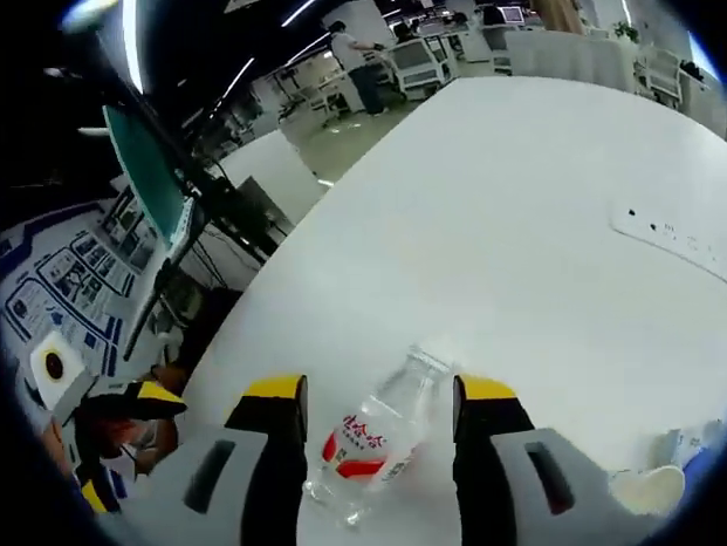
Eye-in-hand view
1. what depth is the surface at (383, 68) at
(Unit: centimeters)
241.0
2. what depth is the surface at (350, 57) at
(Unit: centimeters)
232.9
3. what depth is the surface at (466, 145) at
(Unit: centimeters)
34.1
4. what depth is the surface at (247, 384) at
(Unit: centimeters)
27.0
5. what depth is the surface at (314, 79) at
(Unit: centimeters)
363.7
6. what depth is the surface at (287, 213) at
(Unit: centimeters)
181.4
